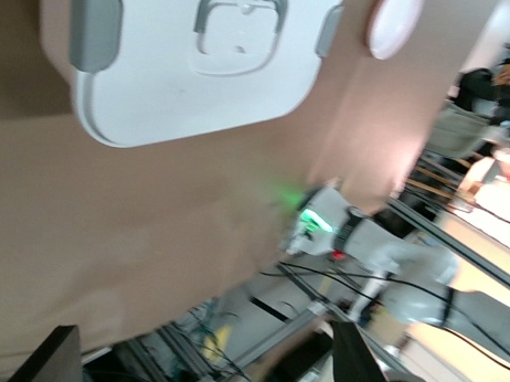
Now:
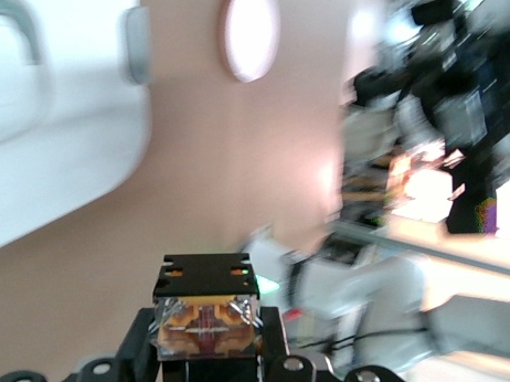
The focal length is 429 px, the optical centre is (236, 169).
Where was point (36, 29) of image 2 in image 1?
[285, 12]
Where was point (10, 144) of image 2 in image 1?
[247, 75]
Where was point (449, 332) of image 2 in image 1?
[462, 311]
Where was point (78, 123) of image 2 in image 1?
[280, 72]
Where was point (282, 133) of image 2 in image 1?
[384, 108]
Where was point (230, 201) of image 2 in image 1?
[323, 149]
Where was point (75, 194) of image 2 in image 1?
[261, 114]
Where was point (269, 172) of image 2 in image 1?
[361, 137]
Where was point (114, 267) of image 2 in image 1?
[232, 167]
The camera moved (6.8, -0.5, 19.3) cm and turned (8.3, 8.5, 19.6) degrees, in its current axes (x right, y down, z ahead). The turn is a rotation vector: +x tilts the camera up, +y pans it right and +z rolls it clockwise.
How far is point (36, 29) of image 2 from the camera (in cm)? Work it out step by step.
Match in image 1: (285, 12)
Lens distortion: small
With the camera's turn undone = (285, 12) rotated by (-8.3, -8.5, -19.6) degrees = (179, 82)
Disparity in x = 179 - 36 = 143 px
Pixels from centre = 179 - 236 = -57 px
Depth = (focal length * move right - pixels from centre * move ahead) / disparity = (429 * 6.8 - (-57) * 19.3) / 143 = (2917.2 - (-1100.1)) / 143 = 4017.3 / 143 = 28.1 cm
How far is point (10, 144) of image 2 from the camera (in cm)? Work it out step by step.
Match in image 1: (247, 75)
Lens distortion: small
With the camera's turn undone = (247, 75) rotated by (-8.3, -8.5, -19.6) degrees = (163, 149)
Disparity in x = 163 - 10 = 153 px
Pixels from centre = 163 - 236 = -73 px
Depth = (focal length * move right - pixels from centre * move ahead) / disparity = (429 * 6.8 - (-73) * 19.3) / 153 = (2917.2 - (-1408.9)) / 153 = 4326.1 / 153 = 28.3 cm
